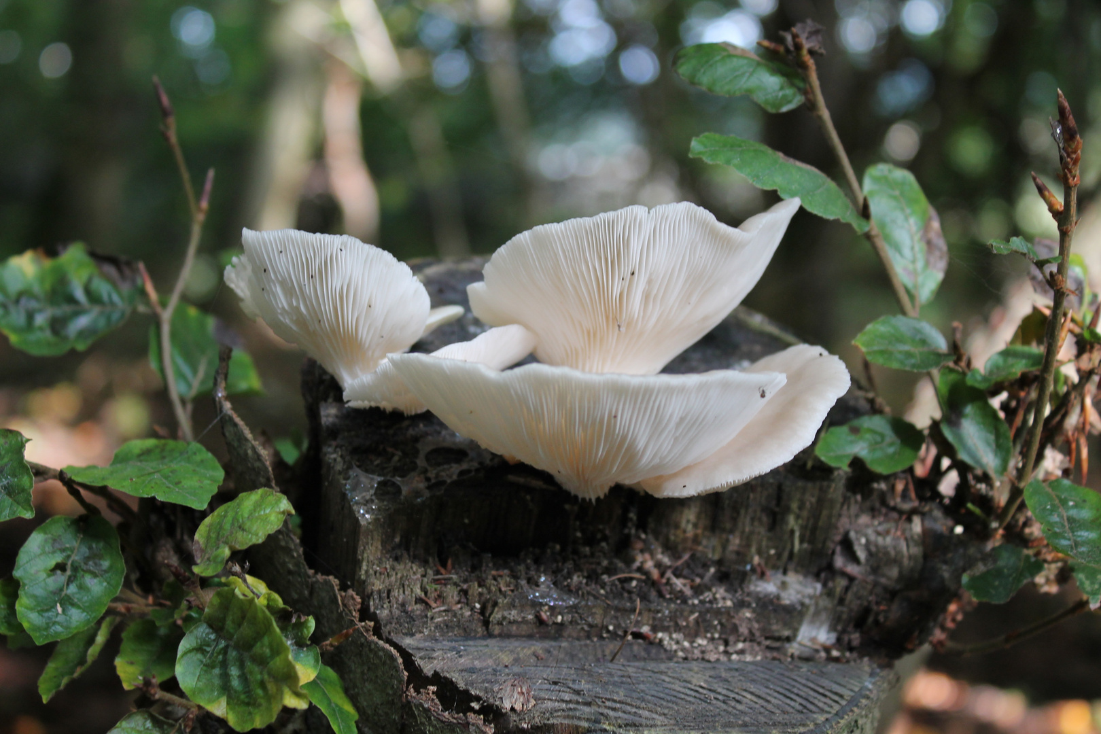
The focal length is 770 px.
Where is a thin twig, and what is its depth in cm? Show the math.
Location: (1060, 291)
Opposite edges: (1004, 526), (1060, 90)
Apparent span = √((1060 − 1004)² + (526 − 90)²) = 440 px
Real span ≈ 9.4 cm
Depth = focal length × real span ÷ apparent span = 770 × 9.4 ÷ 440 = 16.4 cm
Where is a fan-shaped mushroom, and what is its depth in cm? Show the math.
Location: (590, 414)
Opposite edges: (405, 384), (749, 424)
Apparent span = √((749 − 405)² + (424 − 384)²) = 346 px
Real span ≈ 7.4 cm
Depth = focal length × real span ÷ apparent span = 770 × 7.4 ÷ 346 = 16.5 cm
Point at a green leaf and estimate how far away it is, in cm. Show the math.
Location: (779, 176)
Opposite edges: (694, 138), (866, 220)
Apparent span = √((866 − 694)² + (220 − 138)²) = 191 px
Real span ≈ 4.8 cm
Depth = focal length × real span ÷ apparent span = 770 × 4.8 ÷ 191 = 19.4 cm
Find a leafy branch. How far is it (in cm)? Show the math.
Location: (843, 162)
Opposite edges: (790, 30), (909, 316)
Apparent span = √((909 − 790)² + (316 − 30)²) = 310 px
Real span ≈ 8.3 cm
Depth = focal length × real span ÷ apparent span = 770 × 8.3 ÷ 310 = 20.6 cm
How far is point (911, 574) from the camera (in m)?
0.221
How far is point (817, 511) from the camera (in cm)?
21.7
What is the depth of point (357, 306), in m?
0.186
